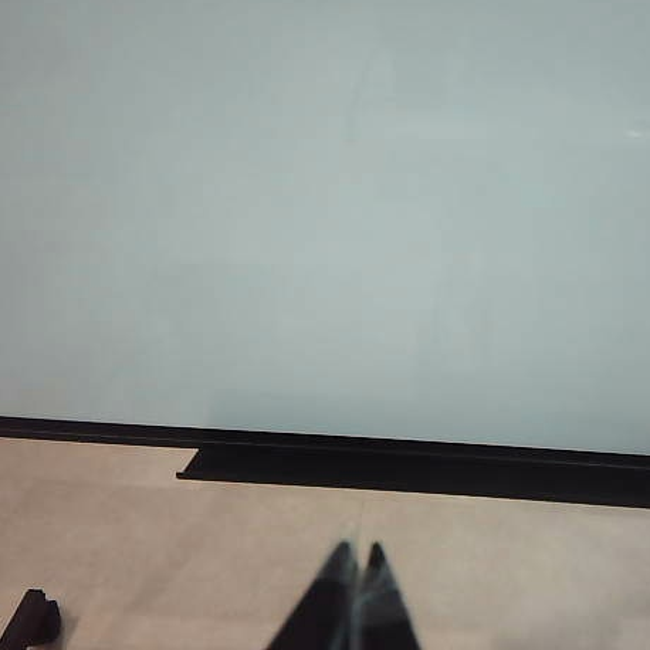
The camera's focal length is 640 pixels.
1. remaining fingertip advance to the whiteboard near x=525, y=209?
0.364 m
2. need to line the fingers up with the whiteboard, which way, left or right?
Right
